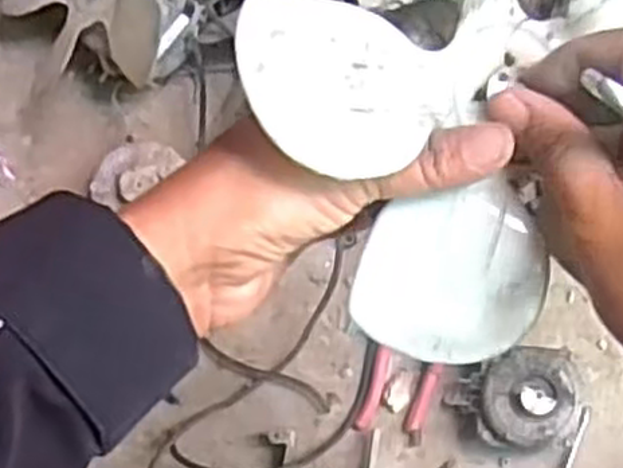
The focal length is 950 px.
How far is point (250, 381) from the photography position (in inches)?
30.76

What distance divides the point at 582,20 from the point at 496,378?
0.432m

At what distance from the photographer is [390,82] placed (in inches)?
12.68

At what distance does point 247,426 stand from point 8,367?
1.628 feet

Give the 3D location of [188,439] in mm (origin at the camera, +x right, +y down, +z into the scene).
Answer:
(-96, 164, 762)

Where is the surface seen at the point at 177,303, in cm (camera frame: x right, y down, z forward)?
(-4.2, 2.3, 31.4)

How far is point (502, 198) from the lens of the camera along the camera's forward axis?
0.336 meters

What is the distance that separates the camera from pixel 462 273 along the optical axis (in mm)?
334

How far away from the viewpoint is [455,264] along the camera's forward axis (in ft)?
1.100

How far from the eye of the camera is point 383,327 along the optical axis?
0.336 meters

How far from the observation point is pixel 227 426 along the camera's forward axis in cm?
76.8

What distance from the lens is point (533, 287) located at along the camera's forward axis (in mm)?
335

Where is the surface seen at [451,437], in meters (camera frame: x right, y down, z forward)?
(0.117, 0.169, 0.769)

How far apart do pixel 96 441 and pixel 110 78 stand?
1.664ft

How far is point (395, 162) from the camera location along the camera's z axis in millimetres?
313
